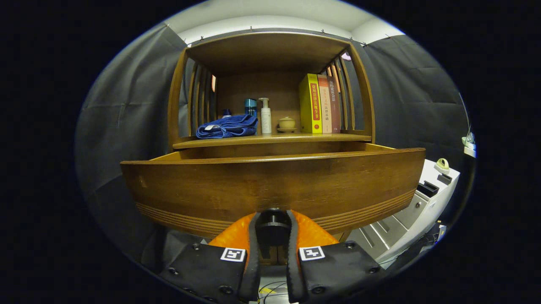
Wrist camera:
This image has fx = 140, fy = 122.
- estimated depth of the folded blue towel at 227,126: 413 mm
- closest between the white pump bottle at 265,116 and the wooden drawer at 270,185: the wooden drawer
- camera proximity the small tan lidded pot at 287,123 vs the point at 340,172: the point at 340,172
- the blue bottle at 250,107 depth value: 601 mm
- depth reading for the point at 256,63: 509 mm
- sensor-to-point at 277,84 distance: 632 mm
